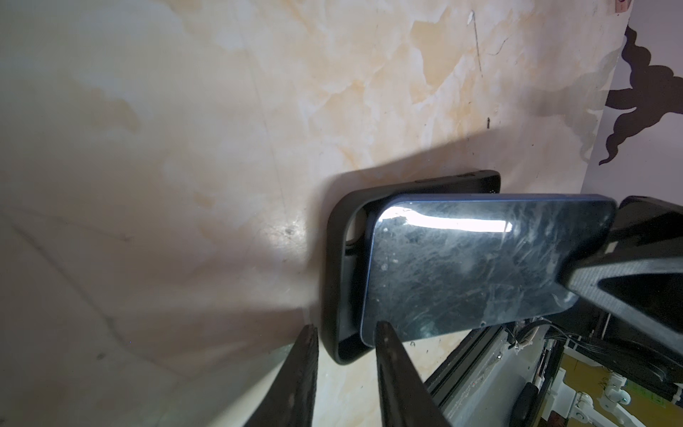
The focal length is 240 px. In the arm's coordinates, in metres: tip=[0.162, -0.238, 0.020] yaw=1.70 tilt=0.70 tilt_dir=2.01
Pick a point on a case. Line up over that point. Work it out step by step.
Case: at (338, 281)
Going straight down, the gripper lands at: (336, 334)
Offset right in the image ~ 0.002 m
Offset up in the image ~ 0.022 m
Image right, in the arm's axes = (cos(yaw), sin(yaw)) = (cos(1.70), sin(1.70)) = (-0.129, 0.992)
Image up, in the arm's axes = (-sin(yaw), cos(yaw)) = (-0.992, -0.129)
Move = offset right * image right + offset up * image up = 0.002 * (-0.129, 0.992) + 0.022 * (-0.992, -0.129) = (-0.022, -0.001) m
New position = tip + move = (0.162, -0.238) + (-0.022, -0.001) = (0.140, -0.239) m
Distance to move = sqrt((-0.022)**2 + (-0.001)**2) = 0.022 m
Lined up to begin with (within 0.02 m)? 0.022 >= 0.02, so no
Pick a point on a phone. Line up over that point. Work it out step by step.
Phone: at (470, 269)
Going straight down, the gripper lands at: (336, 334)
Offset right in the image ~ 0.063 m
Offset up in the image ~ 0.015 m
Image right, in the arm's axes = (cos(yaw), sin(yaw)) = (cos(1.70), sin(1.70)) = (-0.129, 0.992)
Image up, in the arm's axes = (-sin(yaw), cos(yaw)) = (-0.992, -0.129)
Move = offset right * image right + offset up * image up = 0.063 * (-0.129, 0.992) + 0.015 * (-0.992, -0.129) = (-0.023, 0.061) m
New position = tip + move = (0.162, -0.238) + (-0.023, 0.061) = (0.139, -0.177) m
Distance to move = sqrt((-0.023)**2 + 0.061**2) = 0.065 m
Lined up to begin with (within 0.02 m)? 0.065 >= 0.02, so no
